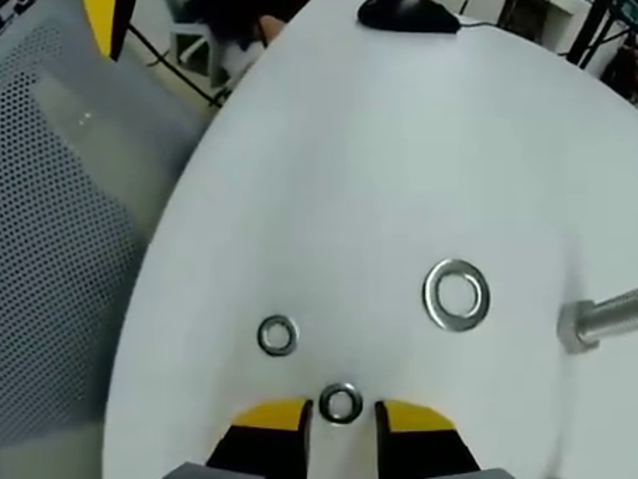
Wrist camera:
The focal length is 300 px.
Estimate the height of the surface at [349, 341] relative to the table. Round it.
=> 0 centimeters
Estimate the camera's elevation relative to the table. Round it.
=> 13 centimeters
